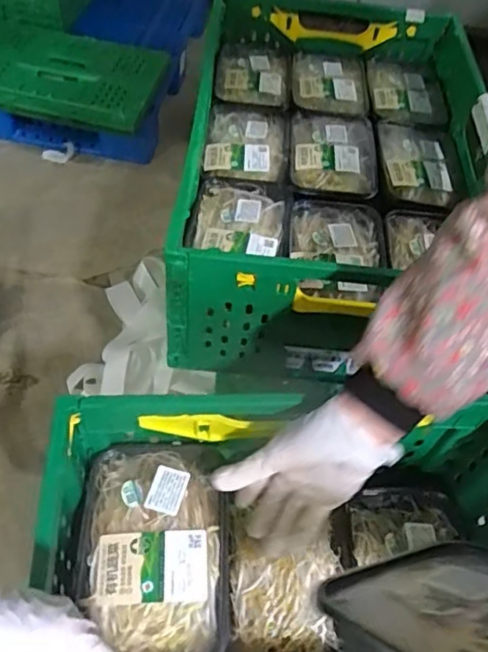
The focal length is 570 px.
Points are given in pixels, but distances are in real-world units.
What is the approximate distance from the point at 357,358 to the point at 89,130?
1.554 metres

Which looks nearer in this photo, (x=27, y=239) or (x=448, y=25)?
(x=448, y=25)

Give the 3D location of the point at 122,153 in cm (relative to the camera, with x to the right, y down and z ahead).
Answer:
(-38.4, -54.5, 181.5)

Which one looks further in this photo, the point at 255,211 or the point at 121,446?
the point at 255,211

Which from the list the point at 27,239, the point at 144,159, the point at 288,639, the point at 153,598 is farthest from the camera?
the point at 144,159

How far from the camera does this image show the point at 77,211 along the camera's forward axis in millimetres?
1690

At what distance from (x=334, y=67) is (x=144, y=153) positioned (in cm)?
103.0

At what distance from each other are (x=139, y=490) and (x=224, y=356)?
24.3 cm

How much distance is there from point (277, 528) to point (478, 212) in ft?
0.998

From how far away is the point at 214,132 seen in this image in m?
0.812

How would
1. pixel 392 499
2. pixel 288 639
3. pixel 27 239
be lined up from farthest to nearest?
1. pixel 27 239
2. pixel 392 499
3. pixel 288 639

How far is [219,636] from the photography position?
0.445m

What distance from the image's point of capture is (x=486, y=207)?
405 millimetres

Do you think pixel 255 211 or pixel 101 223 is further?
pixel 101 223

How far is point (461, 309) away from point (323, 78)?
2.085ft

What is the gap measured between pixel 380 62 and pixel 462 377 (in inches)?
28.28

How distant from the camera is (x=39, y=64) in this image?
1767mm

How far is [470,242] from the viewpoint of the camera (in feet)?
1.339

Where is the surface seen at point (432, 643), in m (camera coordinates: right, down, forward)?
(0.083, 0.139, 0.251)

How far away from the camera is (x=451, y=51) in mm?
897

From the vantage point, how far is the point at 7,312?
1.474m

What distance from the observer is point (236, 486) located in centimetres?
45.7

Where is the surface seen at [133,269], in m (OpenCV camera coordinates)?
(-0.309, -0.156, 1.602)
